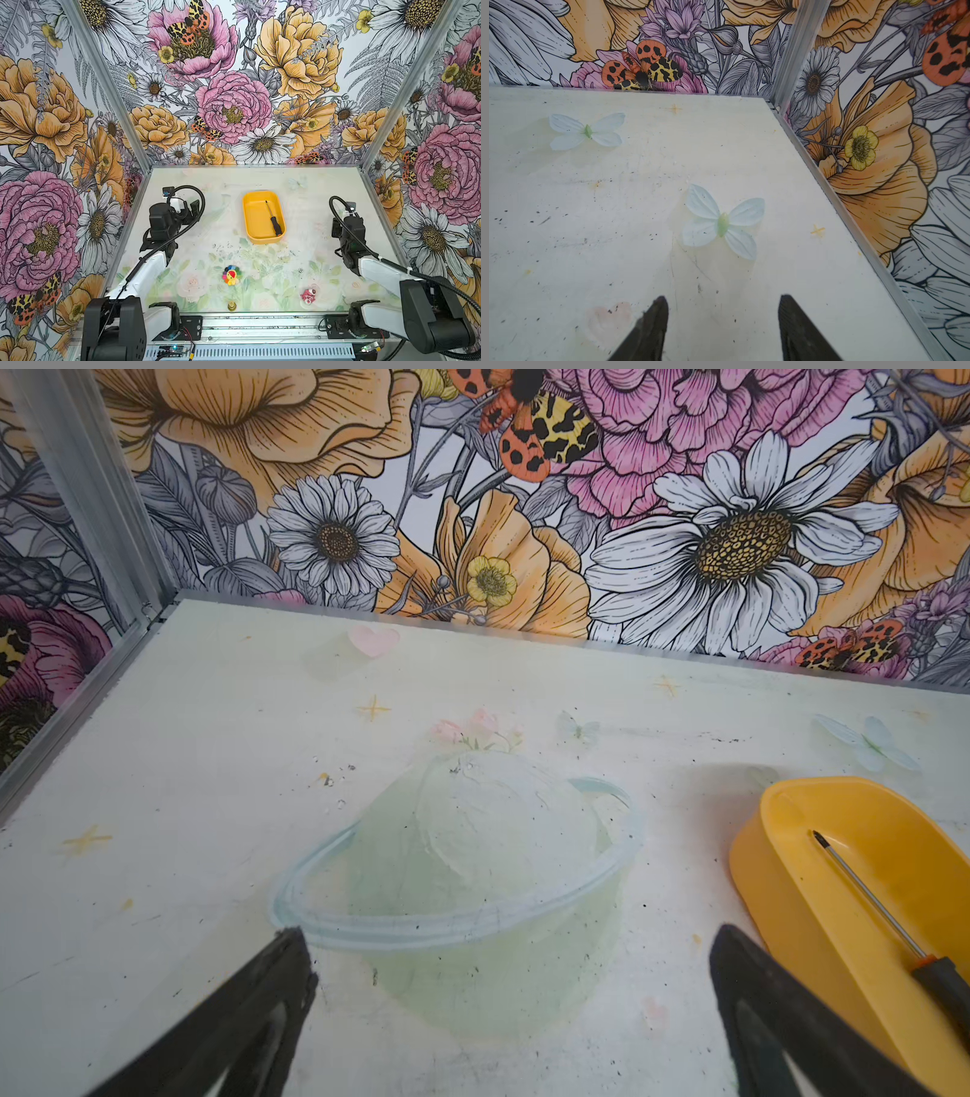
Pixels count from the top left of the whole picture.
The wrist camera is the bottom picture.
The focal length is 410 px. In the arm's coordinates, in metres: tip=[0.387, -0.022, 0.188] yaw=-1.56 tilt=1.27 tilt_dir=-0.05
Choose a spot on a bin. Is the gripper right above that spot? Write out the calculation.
Bin: pixel (764, 873)
Where the gripper would land: (450, 1077)
Offset right in the picture ≈ 0.214 m
Offset up in the picture ≈ 0.105 m
Picture right, in the arm's axes = (cos(yaw), sin(yaw)) = (cos(-1.56), sin(-1.56)) = (0.011, -1.000)
Picture up, in the arm's axes = (-sin(yaw), cos(yaw)) = (1.000, 0.011)
Move = offset right * picture right + offset up * picture up = 0.214 * (0.011, -1.000) + 0.105 * (1.000, 0.011) = (0.107, -0.213) m
New position = tip + move = (0.387, -0.022) + (0.107, -0.213) = (0.494, -0.235) m
Length of the move = sqrt(0.107^2 + (-0.213)^2) = 0.238 m
Lined up (within 0.02 m)? 0.238 >= 0.02, so no
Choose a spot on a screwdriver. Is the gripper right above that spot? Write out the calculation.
Screwdriver: pixel (952, 992)
Where the gripper would land: (450, 1077)
Offset right in the picture ≈ 0.353 m
Offset up in the picture ≈ 0.045 m
Picture right, in the arm's axes = (cos(yaw), sin(yaw)) = (cos(-1.56), sin(-1.56)) = (0.011, -1.000)
Picture up, in the arm's axes = (-sin(yaw), cos(yaw)) = (1.000, 0.011)
Move = offset right * picture right + offset up * picture up = 0.353 * (0.011, -1.000) + 0.045 * (1.000, 0.011) = (0.049, -0.353) m
New position = tip + move = (0.387, -0.022) + (0.049, -0.353) = (0.436, -0.375) m
Length of the move = sqrt(0.049^2 + (-0.353)^2) = 0.356 m
Lined up (within 0.02 m)? 0.356 >= 0.02, so no
